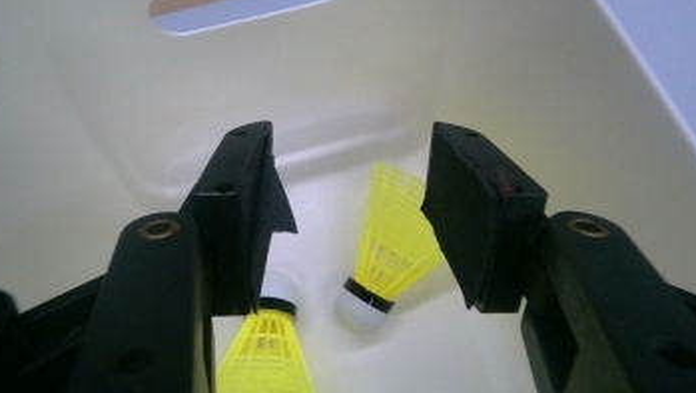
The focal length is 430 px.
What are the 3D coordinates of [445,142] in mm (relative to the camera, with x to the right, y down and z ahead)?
(23, -13, 104)

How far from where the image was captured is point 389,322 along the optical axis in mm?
234

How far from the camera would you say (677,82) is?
0.979 ft

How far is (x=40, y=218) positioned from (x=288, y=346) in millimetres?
116

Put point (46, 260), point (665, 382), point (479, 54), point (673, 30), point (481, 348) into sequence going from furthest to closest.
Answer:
point (673, 30) > point (481, 348) > point (479, 54) > point (46, 260) > point (665, 382)

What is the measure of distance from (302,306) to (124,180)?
113mm

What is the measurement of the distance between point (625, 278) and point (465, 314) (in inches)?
7.07

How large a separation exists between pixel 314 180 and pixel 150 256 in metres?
0.188

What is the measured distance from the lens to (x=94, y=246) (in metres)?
0.189

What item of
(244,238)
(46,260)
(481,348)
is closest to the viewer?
(244,238)

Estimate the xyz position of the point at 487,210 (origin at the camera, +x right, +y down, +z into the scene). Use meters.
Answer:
(0.027, 0.003, 0.086)

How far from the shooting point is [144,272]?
0.215 feet

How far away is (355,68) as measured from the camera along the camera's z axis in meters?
0.235

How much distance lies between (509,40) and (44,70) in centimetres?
17.5

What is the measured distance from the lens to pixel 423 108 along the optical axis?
0.255m

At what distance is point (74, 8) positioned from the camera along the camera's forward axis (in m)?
0.149

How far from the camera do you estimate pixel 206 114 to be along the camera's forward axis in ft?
0.755

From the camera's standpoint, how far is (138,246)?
7.1cm

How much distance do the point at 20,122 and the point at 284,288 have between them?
13.1cm

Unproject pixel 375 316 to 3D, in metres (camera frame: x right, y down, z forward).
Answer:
(0.013, 0.058, 0.213)

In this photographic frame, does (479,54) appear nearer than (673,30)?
Yes

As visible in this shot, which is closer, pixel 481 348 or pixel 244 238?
pixel 244 238

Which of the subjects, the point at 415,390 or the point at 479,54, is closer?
the point at 479,54
